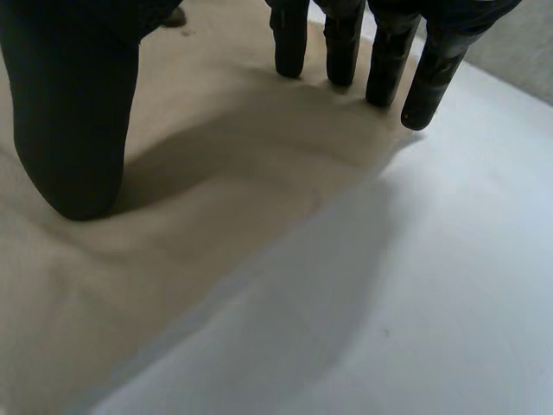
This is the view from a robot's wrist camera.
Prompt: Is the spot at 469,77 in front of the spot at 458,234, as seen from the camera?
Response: no

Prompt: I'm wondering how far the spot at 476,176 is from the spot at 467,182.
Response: 1.7 centimeters

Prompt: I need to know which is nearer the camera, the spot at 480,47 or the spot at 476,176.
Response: the spot at 476,176

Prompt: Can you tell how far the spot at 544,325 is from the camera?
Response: 25.1 centimeters

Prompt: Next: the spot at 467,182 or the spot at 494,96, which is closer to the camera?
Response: the spot at 467,182

